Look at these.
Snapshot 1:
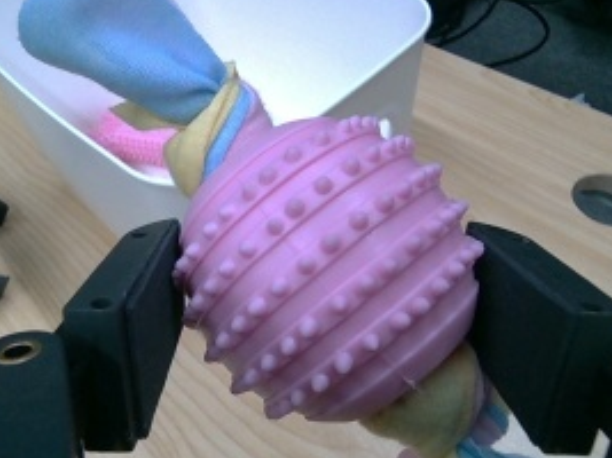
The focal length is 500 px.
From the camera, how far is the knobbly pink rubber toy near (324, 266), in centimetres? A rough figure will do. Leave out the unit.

8

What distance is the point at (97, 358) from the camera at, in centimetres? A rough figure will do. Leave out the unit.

7

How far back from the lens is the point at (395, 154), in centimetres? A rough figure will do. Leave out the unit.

9

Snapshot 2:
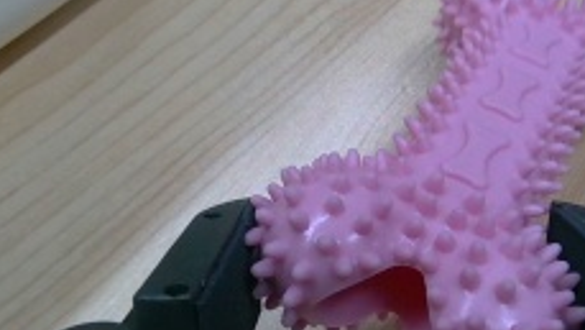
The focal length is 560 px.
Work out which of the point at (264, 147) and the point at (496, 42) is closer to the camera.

point at (496, 42)

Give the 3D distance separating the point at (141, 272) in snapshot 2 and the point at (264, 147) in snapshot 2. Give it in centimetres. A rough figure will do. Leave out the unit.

5

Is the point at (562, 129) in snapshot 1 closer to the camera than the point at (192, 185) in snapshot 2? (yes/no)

No.

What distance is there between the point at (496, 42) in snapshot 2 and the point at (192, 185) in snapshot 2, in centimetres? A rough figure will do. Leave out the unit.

9

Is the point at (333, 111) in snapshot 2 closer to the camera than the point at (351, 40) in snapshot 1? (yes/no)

Yes.

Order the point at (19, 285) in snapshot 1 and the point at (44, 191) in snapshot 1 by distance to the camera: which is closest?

point at (19, 285) in snapshot 1

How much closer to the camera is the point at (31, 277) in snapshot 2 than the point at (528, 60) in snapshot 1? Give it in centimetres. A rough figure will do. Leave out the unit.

139

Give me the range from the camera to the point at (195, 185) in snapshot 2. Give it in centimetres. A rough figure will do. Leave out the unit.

15

